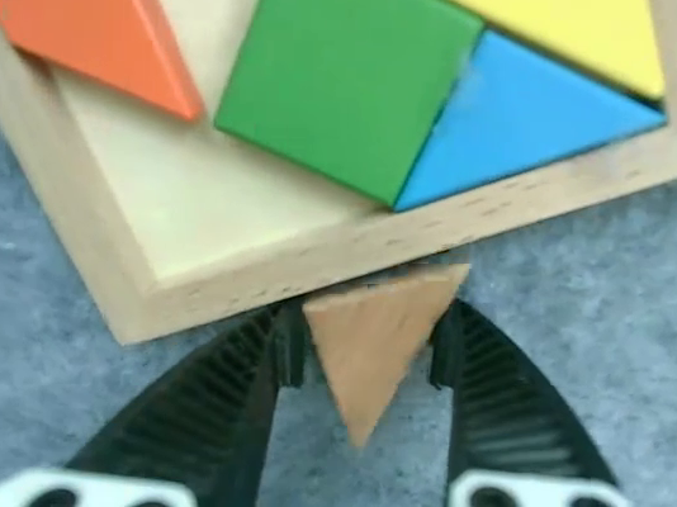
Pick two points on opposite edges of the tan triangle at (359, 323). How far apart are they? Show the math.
Actual size ~ 2.4 cm
Edge pixels: (313, 296), (415, 357)
Size in pixels = sqrt((415 - 313)**2 + (357 - 296)**2) = 119 px
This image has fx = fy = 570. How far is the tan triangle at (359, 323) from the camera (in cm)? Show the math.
Distance = focal length * actual size / size in pixels = 570 * 2.4 / 119 = 11.5 cm
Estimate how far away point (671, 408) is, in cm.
12.3
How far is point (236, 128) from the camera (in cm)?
10.3
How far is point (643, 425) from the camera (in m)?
0.125
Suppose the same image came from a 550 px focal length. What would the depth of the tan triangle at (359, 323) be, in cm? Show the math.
Distance = focal length * actual size / size in pixels = 550 * 2.4 / 119 = 11.1 cm
